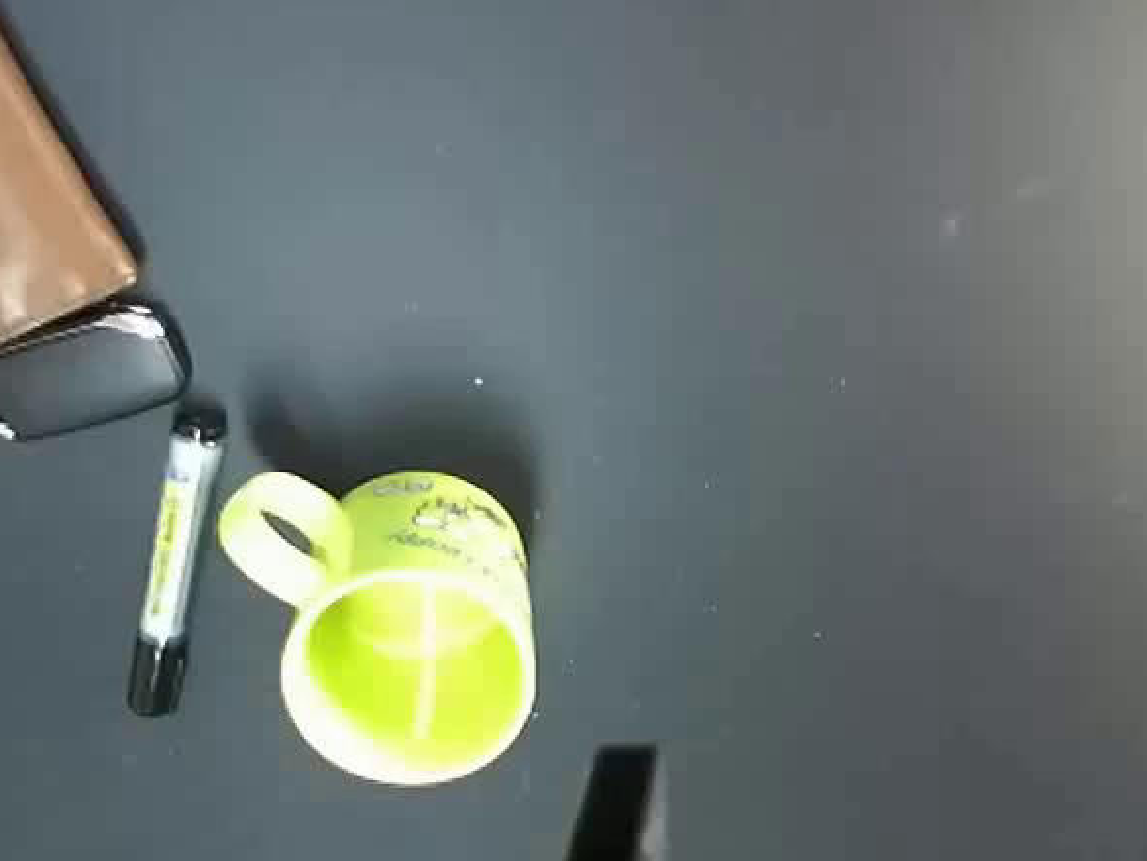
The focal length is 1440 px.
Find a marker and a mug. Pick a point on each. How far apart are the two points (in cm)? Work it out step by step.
Marker: pixel (158, 671), depth ~ 57.2 cm
Mug: pixel (411, 645), depth ~ 55.7 cm
Offset in the image plane ~ 10.5 cm
Depth offset = 57.2 - 55.7 = 1.5 cm
Total distance = sqrt(offset in the image plane**2 + depth offset**2) = sqrt(10.5**2 + 1.5**2) = 10.6 cm
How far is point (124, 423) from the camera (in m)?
0.541
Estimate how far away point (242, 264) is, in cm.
52.2
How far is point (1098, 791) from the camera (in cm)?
71.4
